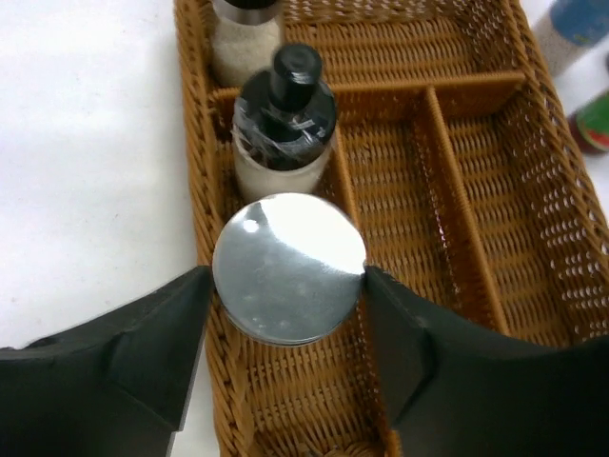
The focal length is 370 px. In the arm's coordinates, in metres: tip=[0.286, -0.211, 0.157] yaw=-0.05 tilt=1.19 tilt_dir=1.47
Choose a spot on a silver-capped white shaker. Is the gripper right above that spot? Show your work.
Silver-capped white shaker: pixel (288, 268)
Where the gripper would land: (285, 275)
Offset right in the picture: about -0.001 m
Offset up in the picture: about -0.001 m
Picture right, in the arm's axes = (cos(yaw), sin(yaw)) = (cos(-0.05), sin(-0.05)) = (0.999, -0.050)
Picture up, in the arm's axes = (-sin(yaw), cos(yaw)) = (0.050, 0.999)
Move = offset right * picture right + offset up * picture up = -0.001 * (0.999, -0.050) + (-0.001) * (0.050, 0.999) = (-0.001, -0.001) m
New position = tip + move = (0.286, -0.211) + (-0.001, -0.001) = (0.285, -0.212) m
Length of the move = sqrt((-0.001)^2 + (-0.001)^2) = 0.001 m
Lined up (within 0.02 m)? 0.001 < 0.02, so yes
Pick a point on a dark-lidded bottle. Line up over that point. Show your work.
Dark-lidded bottle: pixel (284, 119)
Where the gripper would land: (285, 275)
Offset right in the picture: about 0.000 m
Offset up in the picture: about 0.087 m
Picture right, in the arm's axes = (cos(yaw), sin(yaw)) = (cos(-0.05), sin(-0.05)) = (0.999, -0.050)
Picture up, in the arm's axes = (-sin(yaw), cos(yaw)) = (0.050, 0.999)
Move = offset right * picture right + offset up * picture up = 0.000 * (0.999, -0.050) + 0.087 * (0.050, 0.999) = (0.004, 0.087) m
New position = tip + move = (0.286, -0.211) + (0.004, 0.087) = (0.290, -0.124) m
Length of the move = sqrt(0.004^2 + 0.087^2) = 0.087 m
Lined up before moving (within 0.02 m)? 0.087 >= 0.02, so no
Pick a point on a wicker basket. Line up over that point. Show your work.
Wicker basket: pixel (457, 190)
Where the gripper would land: (285, 275)
Offset right in the picture: about 0.133 m
Offset up in the picture: about 0.083 m
Picture right, in the arm's axes = (cos(yaw), sin(yaw)) = (cos(-0.05), sin(-0.05)) = (0.999, -0.050)
Picture up, in the arm's axes = (-sin(yaw), cos(yaw)) = (0.050, 0.999)
Move = offset right * picture right + offset up * picture up = 0.133 * (0.999, -0.050) + 0.083 * (0.050, 0.999) = (0.137, 0.076) m
New position = tip + move = (0.286, -0.211) + (0.137, 0.076) = (0.423, -0.135) m
Length of the move = sqrt(0.137^2 + 0.076^2) = 0.157 m
Lined up before moving (within 0.02 m)? 0.157 >= 0.02, so no
